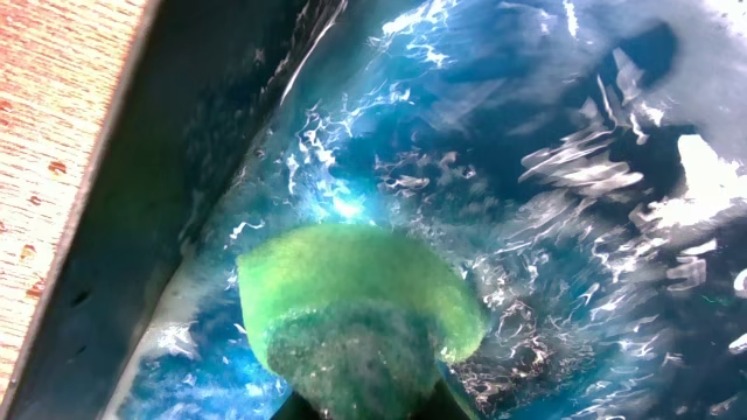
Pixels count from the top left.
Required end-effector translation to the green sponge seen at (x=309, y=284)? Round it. Left: 0.01 m, then up: 0.02 m, then back: 0.00 m.
